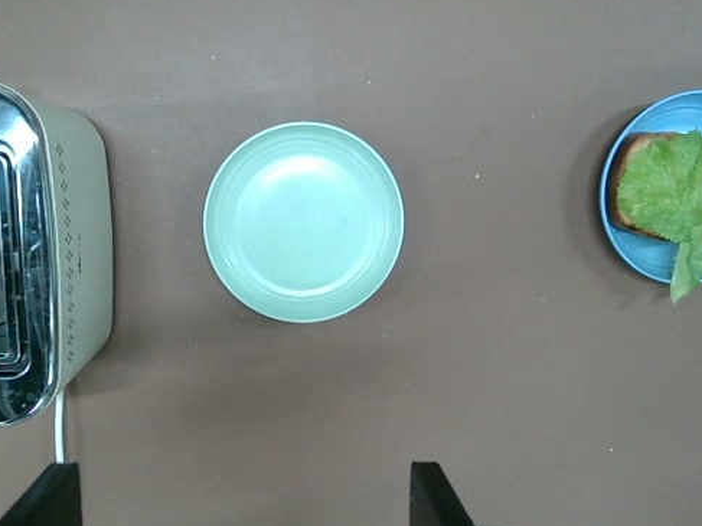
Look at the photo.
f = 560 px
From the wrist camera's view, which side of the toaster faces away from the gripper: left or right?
left
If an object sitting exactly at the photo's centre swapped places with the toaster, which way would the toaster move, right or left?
right
